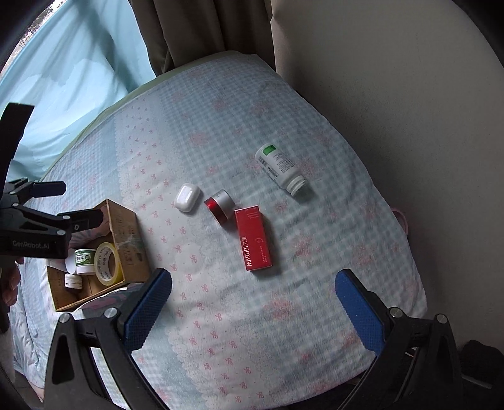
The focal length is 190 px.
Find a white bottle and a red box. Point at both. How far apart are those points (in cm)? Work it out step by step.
White bottle: pixel (277, 165), depth ≈ 33.5 cm
Red box: pixel (249, 218), depth ≈ 32.3 cm
Offset across the image ≈ 10.6 cm
Depth offset = 33.5 - 32.3 = 1.2 cm
Total distance = √(offset across the image² + depth offset²) = √(10.6² + 1.2²) = 10.7 cm
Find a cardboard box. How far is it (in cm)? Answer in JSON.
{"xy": [123, 229], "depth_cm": 31.2}
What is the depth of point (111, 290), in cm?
25.4
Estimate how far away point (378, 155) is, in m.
0.45
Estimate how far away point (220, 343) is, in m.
0.30
